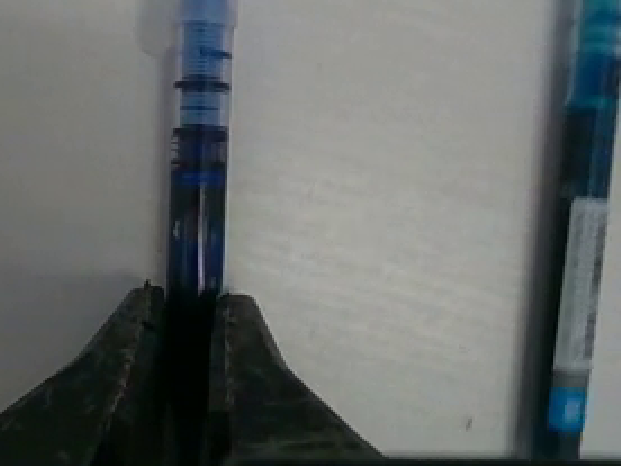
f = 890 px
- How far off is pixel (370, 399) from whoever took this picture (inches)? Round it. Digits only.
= 6
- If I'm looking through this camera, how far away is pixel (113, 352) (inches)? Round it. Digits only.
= 4
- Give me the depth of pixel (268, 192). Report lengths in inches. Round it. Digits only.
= 6
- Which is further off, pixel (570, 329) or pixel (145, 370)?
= pixel (570, 329)
